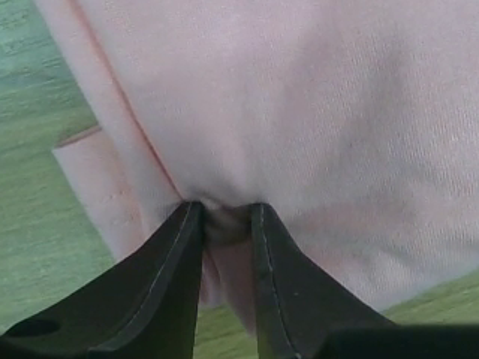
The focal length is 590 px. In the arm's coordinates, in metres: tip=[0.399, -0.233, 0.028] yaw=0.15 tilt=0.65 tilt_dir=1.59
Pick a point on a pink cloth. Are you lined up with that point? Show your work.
Pink cloth: at (410, 14)
Going straight down, the gripper lands at: (223, 212)
Gap right in the image: about 0.047 m
Gap up in the image: about 0.051 m
Image right, in the arm's axes = (cos(yaw), sin(yaw)) = (cos(0.15), sin(0.15)) = (0.989, 0.149)
Image up, in the arm's axes = (-sin(yaw), cos(yaw)) = (-0.149, 0.989)
Move = gap right * image right + gap up * image up = 0.047 * (0.989, 0.149) + 0.051 * (-0.149, 0.989) = (0.039, 0.057) m
Target = tip + move = (0.399, -0.233) + (0.039, 0.057) = (0.438, -0.176) m
Distance to move = sqrt(0.039^2 + 0.057^2) = 0.069 m
Lined up (within 0.02 m)? 0.069 >= 0.02, so no
